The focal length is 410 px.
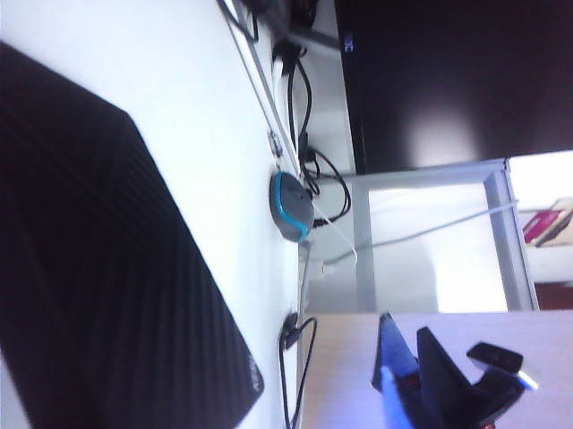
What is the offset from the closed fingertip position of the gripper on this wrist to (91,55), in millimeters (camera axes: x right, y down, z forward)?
(-69, -100, 63)

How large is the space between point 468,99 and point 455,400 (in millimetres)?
332

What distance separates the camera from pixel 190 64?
0.826 ft

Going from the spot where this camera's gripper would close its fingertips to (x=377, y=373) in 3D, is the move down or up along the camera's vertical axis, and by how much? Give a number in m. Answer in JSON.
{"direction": "down", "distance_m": 0.126}

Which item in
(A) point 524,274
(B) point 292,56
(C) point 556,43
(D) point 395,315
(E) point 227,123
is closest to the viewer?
(E) point 227,123

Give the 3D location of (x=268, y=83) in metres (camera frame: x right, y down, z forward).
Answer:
(-0.028, -0.145, 0.446)

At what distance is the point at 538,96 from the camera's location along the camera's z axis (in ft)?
1.56

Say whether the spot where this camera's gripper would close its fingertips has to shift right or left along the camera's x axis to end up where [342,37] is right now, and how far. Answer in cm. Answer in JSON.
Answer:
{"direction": "right", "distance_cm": 5.7}

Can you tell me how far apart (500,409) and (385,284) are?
17.89 inches

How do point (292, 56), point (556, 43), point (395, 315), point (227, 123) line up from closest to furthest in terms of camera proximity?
point (227, 123)
point (556, 43)
point (292, 56)
point (395, 315)

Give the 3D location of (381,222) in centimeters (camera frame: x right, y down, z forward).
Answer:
(18.0, 1.3, 83.2)

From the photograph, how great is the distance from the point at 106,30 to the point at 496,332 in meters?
0.63

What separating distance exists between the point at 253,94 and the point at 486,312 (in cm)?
47.6

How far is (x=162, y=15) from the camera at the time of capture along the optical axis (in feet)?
0.72

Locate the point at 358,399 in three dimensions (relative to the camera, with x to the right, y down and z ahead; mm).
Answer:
(96, 276, 609)

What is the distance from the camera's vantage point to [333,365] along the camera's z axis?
634 mm

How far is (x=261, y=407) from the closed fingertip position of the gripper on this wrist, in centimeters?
28.3

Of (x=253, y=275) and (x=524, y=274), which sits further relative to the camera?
(x=524, y=274)

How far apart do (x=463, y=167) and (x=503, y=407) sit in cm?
57.3

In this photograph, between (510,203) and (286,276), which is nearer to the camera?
(286,276)

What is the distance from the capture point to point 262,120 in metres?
0.42

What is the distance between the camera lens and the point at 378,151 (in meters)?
0.58

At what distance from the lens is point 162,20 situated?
21.8 centimetres

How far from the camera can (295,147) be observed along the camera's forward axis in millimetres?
569

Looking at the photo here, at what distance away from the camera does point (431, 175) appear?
2.727 feet

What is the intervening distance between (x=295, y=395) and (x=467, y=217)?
1.666ft

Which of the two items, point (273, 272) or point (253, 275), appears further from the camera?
point (273, 272)
